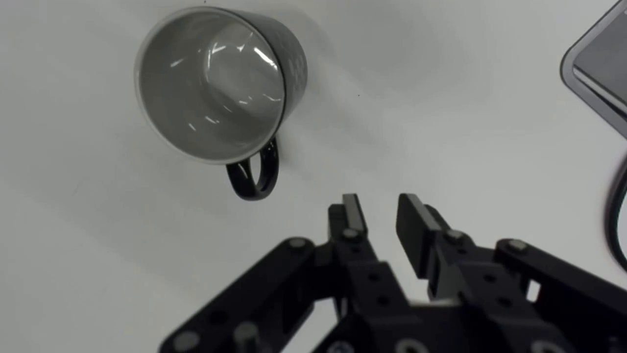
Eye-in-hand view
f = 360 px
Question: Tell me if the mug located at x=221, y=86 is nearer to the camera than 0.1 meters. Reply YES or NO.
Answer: NO

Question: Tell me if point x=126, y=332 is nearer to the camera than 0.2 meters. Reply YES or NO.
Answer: NO

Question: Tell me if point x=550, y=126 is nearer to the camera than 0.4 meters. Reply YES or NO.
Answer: YES

